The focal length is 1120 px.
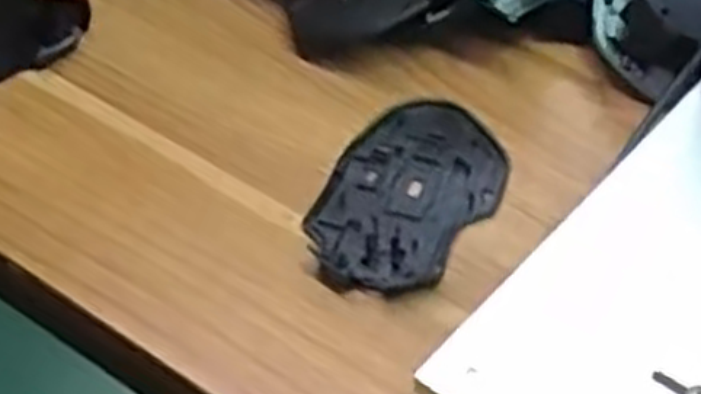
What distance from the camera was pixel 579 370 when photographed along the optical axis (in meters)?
0.402

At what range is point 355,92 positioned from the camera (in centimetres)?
55.1

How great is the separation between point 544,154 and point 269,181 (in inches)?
5.01

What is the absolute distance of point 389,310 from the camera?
462mm

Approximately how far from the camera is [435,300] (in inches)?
18.28

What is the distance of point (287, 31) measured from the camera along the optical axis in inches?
22.93

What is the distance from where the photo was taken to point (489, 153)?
51.5cm

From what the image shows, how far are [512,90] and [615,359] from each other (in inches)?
7.26

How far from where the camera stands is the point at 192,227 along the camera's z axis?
488 mm

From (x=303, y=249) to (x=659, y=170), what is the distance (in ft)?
0.517

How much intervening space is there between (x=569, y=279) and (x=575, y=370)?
0.045 m

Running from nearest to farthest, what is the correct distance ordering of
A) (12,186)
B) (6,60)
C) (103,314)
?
1. (103,314)
2. (12,186)
3. (6,60)

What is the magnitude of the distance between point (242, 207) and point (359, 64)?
0.113 meters

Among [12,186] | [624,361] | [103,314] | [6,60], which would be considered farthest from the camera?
[6,60]

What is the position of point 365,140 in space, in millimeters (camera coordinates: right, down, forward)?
(8, -26, 527)

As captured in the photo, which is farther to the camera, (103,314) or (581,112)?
(581,112)

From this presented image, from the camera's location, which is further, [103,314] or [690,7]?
[690,7]

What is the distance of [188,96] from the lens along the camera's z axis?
553 millimetres

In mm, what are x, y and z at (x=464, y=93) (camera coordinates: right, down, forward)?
(56, -50, 546)

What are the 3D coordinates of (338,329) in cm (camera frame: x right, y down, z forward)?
(-0.5, 5.4, 45.2)

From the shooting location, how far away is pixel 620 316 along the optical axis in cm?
42.0

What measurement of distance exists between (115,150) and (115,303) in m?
0.097

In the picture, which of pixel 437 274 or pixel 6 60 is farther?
pixel 6 60
